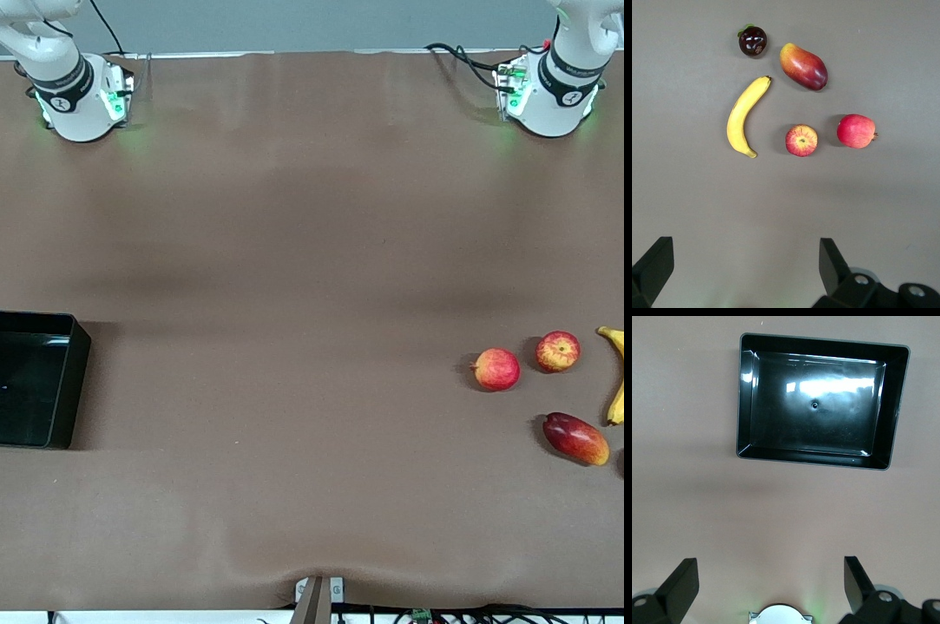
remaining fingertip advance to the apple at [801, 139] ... 37.9 cm
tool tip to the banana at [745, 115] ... 43.3 cm
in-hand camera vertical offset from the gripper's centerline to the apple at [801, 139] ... Up: 6.6 cm
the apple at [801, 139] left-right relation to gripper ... Right
